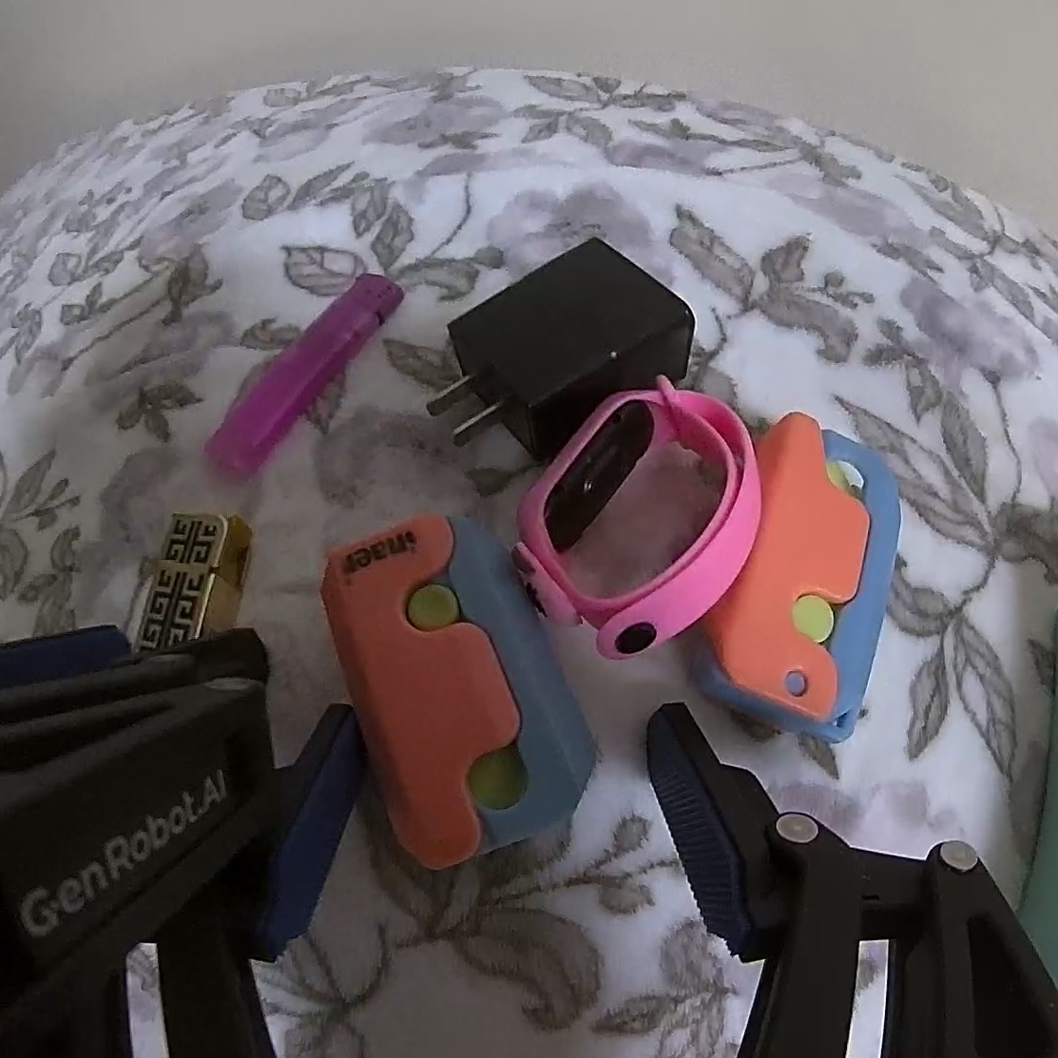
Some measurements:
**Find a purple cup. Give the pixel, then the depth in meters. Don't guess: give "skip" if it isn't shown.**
skip

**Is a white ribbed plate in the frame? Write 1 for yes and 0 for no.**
0

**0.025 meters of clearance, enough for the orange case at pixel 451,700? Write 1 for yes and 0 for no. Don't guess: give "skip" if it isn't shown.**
0

